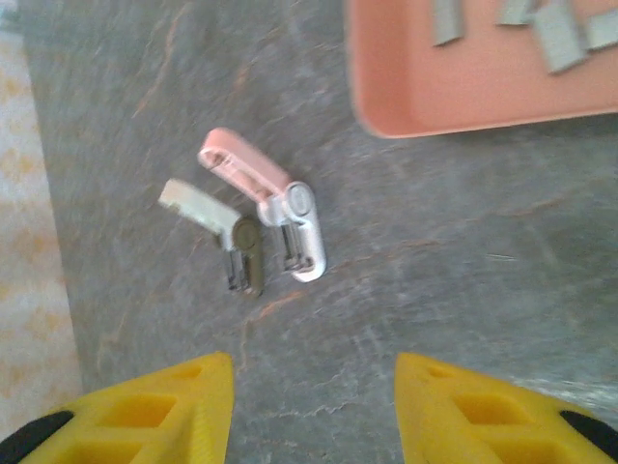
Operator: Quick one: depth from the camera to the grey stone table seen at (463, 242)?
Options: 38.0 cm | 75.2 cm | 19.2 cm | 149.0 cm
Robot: 19.2 cm
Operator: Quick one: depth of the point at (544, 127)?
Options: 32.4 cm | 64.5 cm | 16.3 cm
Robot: 16.3 cm
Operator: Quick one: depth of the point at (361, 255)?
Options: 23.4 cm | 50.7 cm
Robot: 23.4 cm
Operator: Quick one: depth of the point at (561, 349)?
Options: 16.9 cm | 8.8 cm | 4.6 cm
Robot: 16.9 cm
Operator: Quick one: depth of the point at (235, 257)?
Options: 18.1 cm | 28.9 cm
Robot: 28.9 cm
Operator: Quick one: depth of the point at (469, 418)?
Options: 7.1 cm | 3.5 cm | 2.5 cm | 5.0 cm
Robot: 7.1 cm
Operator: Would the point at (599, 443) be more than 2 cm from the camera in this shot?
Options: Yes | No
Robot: Yes
